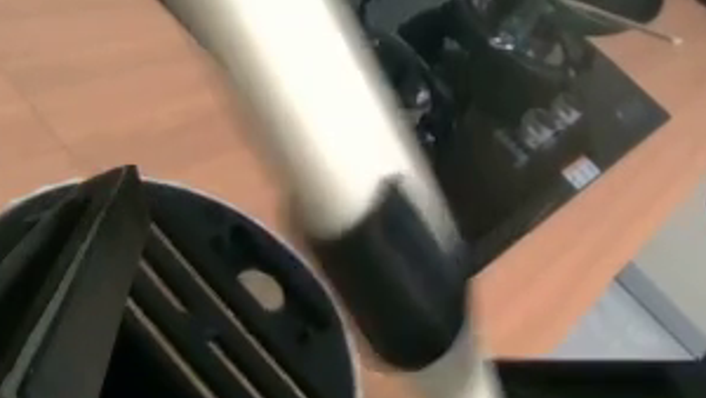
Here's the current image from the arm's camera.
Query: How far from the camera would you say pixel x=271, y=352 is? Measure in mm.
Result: 272 mm
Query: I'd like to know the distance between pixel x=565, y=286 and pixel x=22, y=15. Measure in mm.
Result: 557 mm
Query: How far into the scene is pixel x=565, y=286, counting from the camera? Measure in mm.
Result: 769 mm
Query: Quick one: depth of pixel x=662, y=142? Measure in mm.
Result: 1103 mm
